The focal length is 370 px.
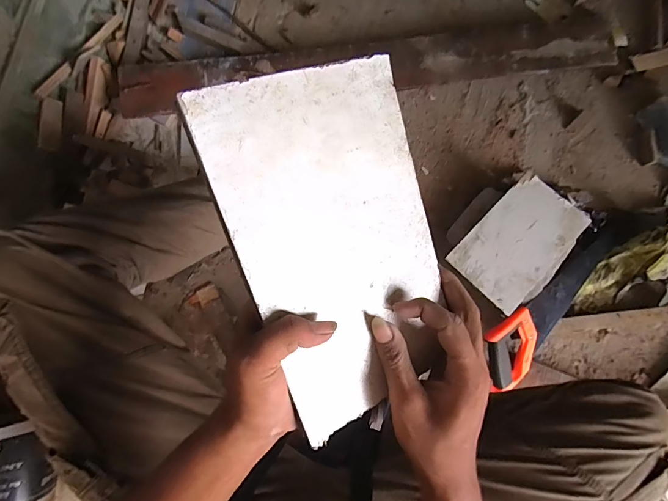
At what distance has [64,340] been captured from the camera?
37.9cm

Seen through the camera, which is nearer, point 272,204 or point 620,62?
point 272,204

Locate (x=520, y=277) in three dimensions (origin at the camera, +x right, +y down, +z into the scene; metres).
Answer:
(0.336, 0.049, 0.668)

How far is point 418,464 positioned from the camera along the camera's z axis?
0.27m

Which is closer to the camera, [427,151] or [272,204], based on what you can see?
[272,204]

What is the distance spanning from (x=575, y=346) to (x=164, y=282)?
0.82m

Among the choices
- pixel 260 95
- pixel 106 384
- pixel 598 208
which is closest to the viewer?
pixel 260 95

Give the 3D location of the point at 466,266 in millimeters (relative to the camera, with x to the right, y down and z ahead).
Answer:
(241, 29, 674)

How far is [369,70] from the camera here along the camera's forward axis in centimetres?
26.0

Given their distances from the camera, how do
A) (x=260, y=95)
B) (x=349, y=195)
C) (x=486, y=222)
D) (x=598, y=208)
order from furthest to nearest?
(x=598, y=208), (x=486, y=222), (x=349, y=195), (x=260, y=95)

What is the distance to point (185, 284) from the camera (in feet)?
2.40

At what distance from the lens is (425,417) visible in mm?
257

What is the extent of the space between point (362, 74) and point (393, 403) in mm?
235

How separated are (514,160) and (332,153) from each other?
2.267ft

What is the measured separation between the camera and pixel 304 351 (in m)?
0.26

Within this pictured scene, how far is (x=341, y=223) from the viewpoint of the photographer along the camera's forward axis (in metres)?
0.26

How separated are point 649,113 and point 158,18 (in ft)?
3.62

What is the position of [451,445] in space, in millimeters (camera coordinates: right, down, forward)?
(81, 134, 254)

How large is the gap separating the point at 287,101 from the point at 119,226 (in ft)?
1.13

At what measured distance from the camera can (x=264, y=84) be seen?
0.742 feet

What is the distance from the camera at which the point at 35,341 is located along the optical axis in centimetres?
36.9

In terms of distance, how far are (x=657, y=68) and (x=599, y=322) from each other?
603mm

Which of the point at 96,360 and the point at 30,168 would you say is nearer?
the point at 96,360
